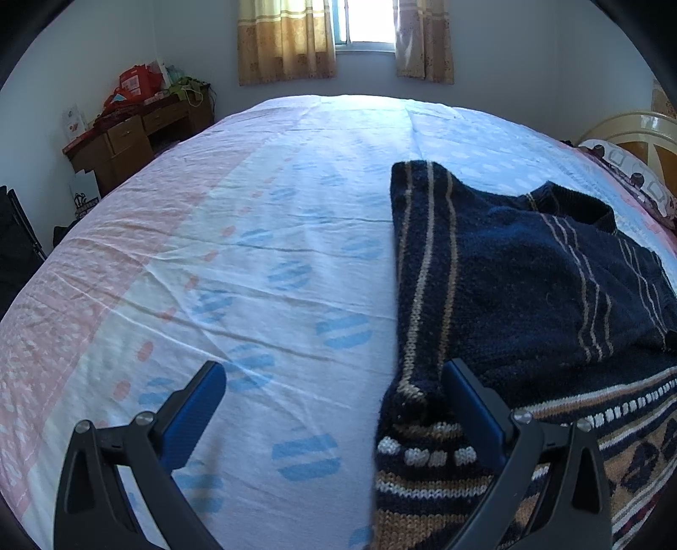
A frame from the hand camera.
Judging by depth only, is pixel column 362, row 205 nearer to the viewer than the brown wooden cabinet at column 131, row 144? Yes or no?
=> Yes
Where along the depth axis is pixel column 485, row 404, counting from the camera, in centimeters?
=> It's 6.7 cm away.
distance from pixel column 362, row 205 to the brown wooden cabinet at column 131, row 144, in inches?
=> Somewhere around 60.8 in.
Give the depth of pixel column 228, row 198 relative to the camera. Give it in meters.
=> Looks like 0.232 m.
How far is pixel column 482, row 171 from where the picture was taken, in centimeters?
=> 28.3 cm.
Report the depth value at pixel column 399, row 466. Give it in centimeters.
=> I'd say 7.7 cm.
